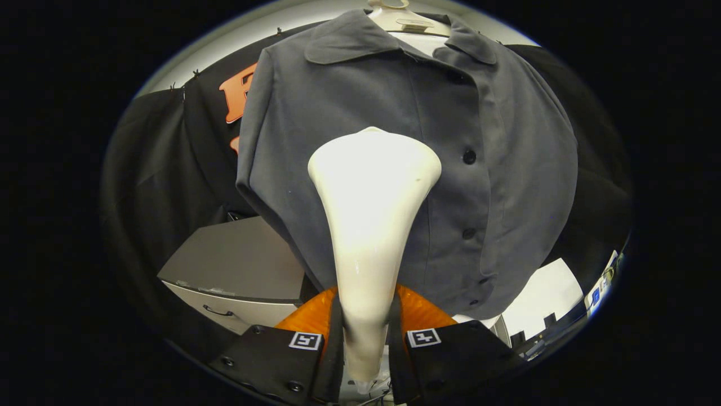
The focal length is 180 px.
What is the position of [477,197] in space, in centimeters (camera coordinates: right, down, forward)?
(12.1, -1.1, 17.0)

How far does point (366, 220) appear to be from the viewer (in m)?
0.107

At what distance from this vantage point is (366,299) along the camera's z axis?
0.324 feet

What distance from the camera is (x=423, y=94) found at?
137 millimetres

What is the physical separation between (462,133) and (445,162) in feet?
0.136

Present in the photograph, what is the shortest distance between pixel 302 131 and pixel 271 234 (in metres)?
0.312

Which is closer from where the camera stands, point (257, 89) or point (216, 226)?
point (257, 89)

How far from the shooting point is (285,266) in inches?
10.65

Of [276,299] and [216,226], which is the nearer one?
[276,299]

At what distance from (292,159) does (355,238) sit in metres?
0.112

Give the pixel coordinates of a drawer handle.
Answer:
(217, 311)

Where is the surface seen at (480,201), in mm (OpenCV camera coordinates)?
(127, -6, 173)

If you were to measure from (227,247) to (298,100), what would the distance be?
0.419 meters

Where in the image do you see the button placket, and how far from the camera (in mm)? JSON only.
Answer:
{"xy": [468, 156], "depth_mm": 159}

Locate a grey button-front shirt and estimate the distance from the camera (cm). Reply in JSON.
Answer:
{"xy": [495, 169], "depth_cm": 16.2}

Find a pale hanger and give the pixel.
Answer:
(403,20)

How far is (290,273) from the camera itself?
253 millimetres

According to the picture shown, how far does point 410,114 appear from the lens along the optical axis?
5.79 inches

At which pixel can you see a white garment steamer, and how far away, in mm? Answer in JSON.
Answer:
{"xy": [372, 214], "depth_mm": 108}

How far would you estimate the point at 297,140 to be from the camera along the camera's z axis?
0.157m

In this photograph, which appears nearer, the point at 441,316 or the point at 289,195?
the point at 441,316

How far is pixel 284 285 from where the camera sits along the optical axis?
229 millimetres
